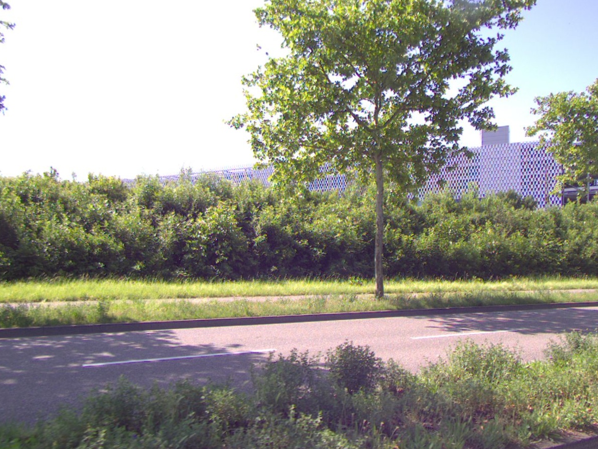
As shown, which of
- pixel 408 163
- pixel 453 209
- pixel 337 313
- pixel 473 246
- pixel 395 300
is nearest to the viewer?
pixel 337 313

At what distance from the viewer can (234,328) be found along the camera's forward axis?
31.9 feet

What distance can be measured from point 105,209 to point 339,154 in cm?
1328

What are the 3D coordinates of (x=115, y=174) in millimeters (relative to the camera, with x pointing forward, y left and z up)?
(30041, 11185, 2929)

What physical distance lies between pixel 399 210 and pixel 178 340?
27.1 metres

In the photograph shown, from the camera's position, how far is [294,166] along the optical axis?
57.6 ft

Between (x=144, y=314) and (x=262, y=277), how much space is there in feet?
46.8

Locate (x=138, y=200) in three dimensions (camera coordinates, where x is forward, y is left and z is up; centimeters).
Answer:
(2774, 909, 130)

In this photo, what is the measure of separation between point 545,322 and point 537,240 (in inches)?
1153

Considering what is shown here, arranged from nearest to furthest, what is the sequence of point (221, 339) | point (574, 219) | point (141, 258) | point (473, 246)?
1. point (221, 339)
2. point (141, 258)
3. point (473, 246)
4. point (574, 219)

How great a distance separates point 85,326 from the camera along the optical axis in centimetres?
938

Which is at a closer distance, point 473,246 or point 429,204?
point 473,246

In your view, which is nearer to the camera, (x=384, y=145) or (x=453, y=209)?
(x=384, y=145)

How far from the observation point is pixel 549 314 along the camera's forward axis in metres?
13.1

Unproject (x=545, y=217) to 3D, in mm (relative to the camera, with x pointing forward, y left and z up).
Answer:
(41189, -19890, 515)

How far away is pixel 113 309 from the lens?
12119 millimetres

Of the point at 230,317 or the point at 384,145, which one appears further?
the point at 384,145

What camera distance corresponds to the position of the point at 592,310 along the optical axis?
576 inches

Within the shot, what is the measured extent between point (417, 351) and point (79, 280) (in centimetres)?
1434

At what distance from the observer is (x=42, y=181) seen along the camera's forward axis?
24.9m

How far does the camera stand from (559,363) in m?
5.75

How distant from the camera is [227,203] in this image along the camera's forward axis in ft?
91.0

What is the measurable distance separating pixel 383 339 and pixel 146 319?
188 inches
